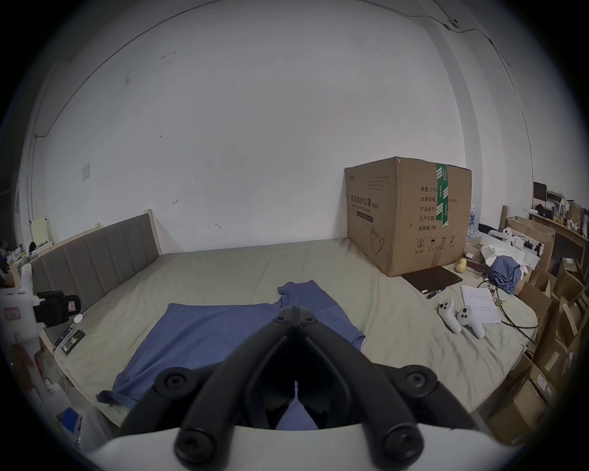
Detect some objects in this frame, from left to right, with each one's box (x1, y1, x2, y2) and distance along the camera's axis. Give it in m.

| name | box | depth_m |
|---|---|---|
| crumpled blue cloth | [97, 280, 365, 430] | 0.406 |
| large cardboard box | [345, 157, 472, 277] | 0.592 |
| dark brown flat board | [402, 266, 462, 294] | 0.580 |

